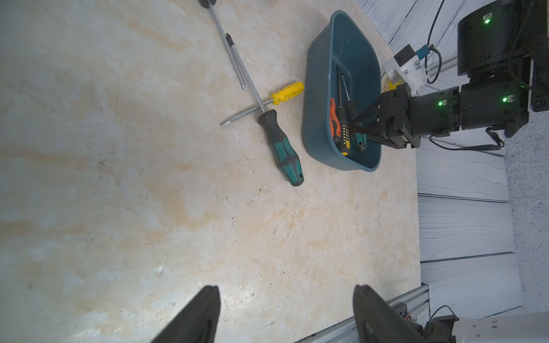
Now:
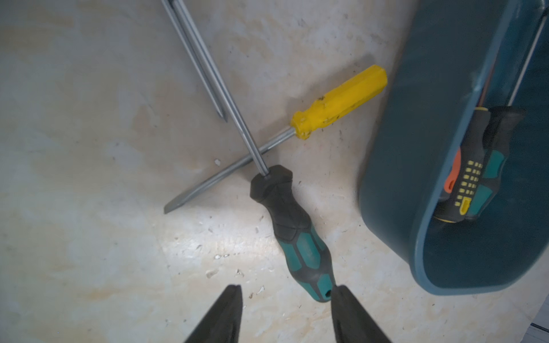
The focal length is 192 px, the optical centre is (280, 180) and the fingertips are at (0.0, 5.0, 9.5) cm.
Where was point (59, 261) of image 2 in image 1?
[169, 141]
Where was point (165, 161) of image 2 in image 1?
[221, 103]
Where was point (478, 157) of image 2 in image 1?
[346, 124]
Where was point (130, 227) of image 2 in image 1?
[204, 131]
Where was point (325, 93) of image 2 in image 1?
[282, 88]
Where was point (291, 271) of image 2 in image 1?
[279, 165]
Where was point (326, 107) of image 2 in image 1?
[284, 91]
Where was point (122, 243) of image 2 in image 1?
[199, 139]
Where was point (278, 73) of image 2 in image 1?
[263, 79]
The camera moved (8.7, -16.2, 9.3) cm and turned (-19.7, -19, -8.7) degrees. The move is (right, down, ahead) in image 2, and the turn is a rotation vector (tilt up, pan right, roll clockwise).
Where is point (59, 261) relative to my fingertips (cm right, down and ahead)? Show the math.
Match in image 1: (169, 141)
Lens distortion: small
With the camera's turn undone = (169, 141) rotated by (19.7, 19, 8.7) degrees = (245, 61)
Disparity in y = 61 - 261 = -200 px
Pixels from centre = 61 - 180 = -119 px
Depth = (focal length * move down - pixels from centre * move ahead) / disparity = (192 * (-16.2) - (-119) * 9.3) / (-200) = (-3110.4 - (-1106.7)) / (-200) = -2003.7 / (-200) = 10.0 cm
Right of the camera: about -11.6 cm
Down from the camera: about 3.9 cm
From the fingertips = (right, down, depth) - fingertips = (-11.6, 3.9, 10.0) - (0.0, 5.0, 9.5) = (-11.6, -1.1, 0.5) cm
Between the fingers? no
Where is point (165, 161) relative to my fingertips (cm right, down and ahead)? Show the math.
Match in image 1: (221, 103)
Lens distortion: small, but non-square pixels can throw off triangulation
Depth: about 11.0 cm
Right of the camera = (x - centre x) * depth / focal length = (165 - 280) * 11.0 / 192 = -6.6 cm
Down from the camera = (y - centre y) * depth / focal length = (161 - 180) * 11.0 / 192 = -1.1 cm
From the fingertips = (right, down, depth) - fingertips = (-6.6, -1.1, 11.0) - (0.0, 5.0, 9.5) = (-6.6, -6.1, 1.5) cm
Between the fingers? no
